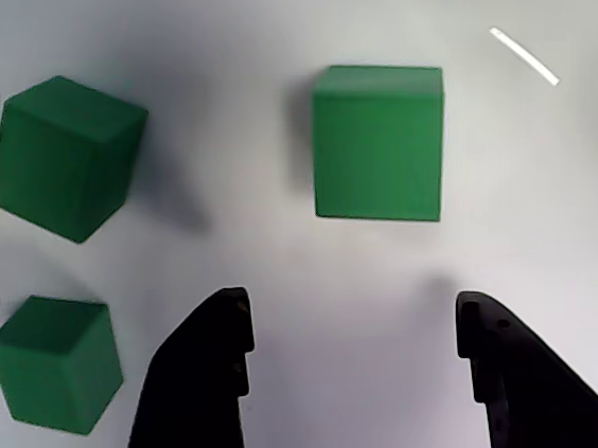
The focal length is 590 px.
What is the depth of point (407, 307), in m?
0.118
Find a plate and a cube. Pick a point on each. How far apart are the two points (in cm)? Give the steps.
Plate: at (529, 237), depth ≈ 11.2 cm
Cube: at (377, 141), depth ≈ 8.7 cm
Offset in the image plane ≈ 3.4 cm
Depth offset = 11.2 - 8.7 = 2.5 cm
Total distance = sqrt(offset in the image plane^2 + depth offset^2) = sqrt(3.4^2 + 2.5^2) = 4.2 cm
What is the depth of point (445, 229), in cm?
11.3
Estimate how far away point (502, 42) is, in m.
0.097
